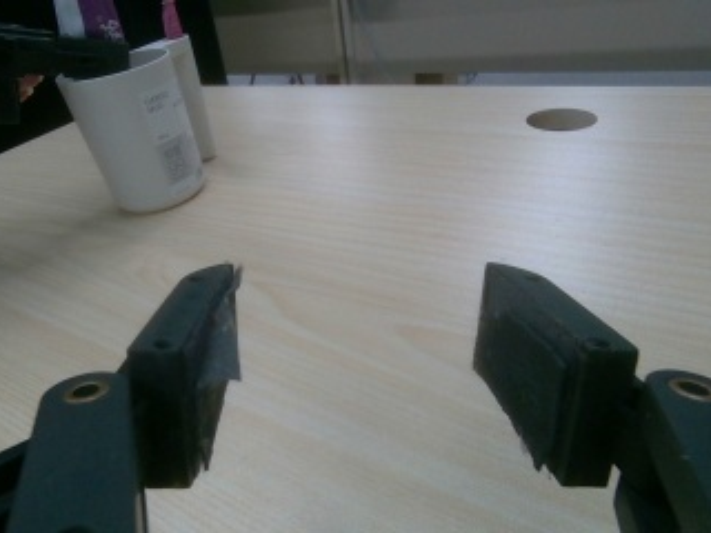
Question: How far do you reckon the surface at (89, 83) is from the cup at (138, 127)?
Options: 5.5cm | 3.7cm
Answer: 3.7cm

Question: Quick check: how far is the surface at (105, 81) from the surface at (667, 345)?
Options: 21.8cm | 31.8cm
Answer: 31.8cm

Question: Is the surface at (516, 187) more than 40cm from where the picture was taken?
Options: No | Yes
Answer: No

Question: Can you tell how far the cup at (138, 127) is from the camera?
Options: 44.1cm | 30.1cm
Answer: 30.1cm

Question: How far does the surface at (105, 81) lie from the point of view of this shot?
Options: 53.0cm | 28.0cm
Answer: 28.0cm

